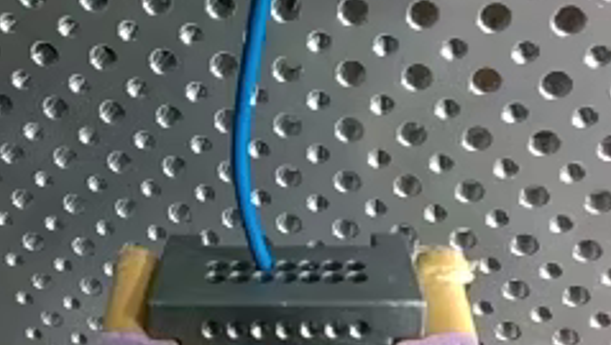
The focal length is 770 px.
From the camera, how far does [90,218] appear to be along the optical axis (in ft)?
0.93

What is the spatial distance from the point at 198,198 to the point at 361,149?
62mm

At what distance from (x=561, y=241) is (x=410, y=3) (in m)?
0.10

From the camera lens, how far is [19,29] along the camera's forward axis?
0.799 ft

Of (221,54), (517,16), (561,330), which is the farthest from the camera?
(561,330)

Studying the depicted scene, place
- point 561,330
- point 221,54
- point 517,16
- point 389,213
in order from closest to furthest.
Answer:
point 517,16 < point 221,54 < point 389,213 < point 561,330

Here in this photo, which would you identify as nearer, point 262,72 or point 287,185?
point 262,72

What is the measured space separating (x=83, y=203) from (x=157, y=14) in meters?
0.09

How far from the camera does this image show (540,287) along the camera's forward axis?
0.27 m

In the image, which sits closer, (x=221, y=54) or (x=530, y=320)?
(x=221, y=54)

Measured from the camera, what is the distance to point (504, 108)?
23.7cm

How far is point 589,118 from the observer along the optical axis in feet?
0.77

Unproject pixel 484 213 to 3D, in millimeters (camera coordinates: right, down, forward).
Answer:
(59, 14, 257)

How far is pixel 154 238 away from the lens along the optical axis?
11.18 inches

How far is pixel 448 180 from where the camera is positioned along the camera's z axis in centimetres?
25.2

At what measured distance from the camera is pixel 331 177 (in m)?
0.26

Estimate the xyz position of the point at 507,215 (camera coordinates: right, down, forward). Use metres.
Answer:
(0.067, 0.014, 0.258)

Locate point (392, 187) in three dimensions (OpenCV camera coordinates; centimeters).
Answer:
(2.9, 0.5, 25.7)

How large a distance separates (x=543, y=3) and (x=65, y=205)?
178mm

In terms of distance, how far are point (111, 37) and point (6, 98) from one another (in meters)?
0.05

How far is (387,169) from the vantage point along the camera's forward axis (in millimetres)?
253

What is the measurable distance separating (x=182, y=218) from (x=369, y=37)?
99mm
